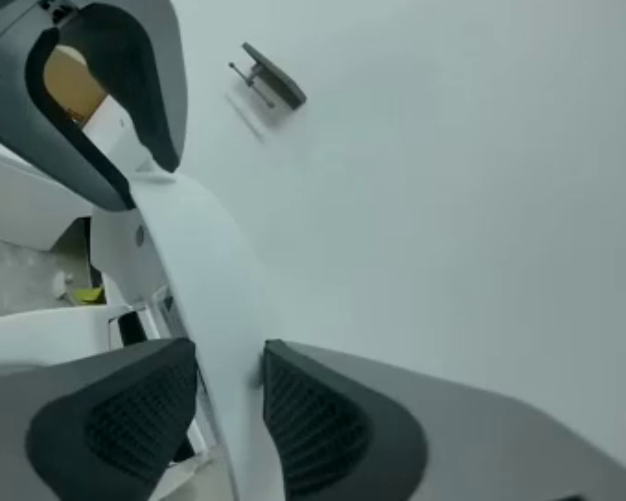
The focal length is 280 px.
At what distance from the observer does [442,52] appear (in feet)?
1.973

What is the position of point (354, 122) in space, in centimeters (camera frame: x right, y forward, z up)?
(11.4, 65.8, 31.2)

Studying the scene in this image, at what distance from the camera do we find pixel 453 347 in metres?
0.521

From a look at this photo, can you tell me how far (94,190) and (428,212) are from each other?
58.5cm

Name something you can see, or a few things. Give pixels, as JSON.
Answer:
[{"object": "lid", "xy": [197, 273]}]

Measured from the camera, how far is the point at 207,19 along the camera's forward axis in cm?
100.2

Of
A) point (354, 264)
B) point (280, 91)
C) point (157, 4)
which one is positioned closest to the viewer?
point (157, 4)

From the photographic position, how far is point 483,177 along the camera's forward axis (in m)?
0.545

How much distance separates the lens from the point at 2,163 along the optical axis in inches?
16.67

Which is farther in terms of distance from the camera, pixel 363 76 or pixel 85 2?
pixel 363 76

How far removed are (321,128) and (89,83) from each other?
89.1cm

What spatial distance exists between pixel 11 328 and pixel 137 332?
0.245 meters

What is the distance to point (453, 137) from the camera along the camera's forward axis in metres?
0.574

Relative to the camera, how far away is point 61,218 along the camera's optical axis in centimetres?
69.7

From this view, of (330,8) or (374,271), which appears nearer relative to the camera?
(374,271)

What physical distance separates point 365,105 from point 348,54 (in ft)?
0.654

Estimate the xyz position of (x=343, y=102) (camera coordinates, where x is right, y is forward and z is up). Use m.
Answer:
(0.095, 0.678, 0.382)

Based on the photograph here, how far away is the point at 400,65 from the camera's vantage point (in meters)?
0.637
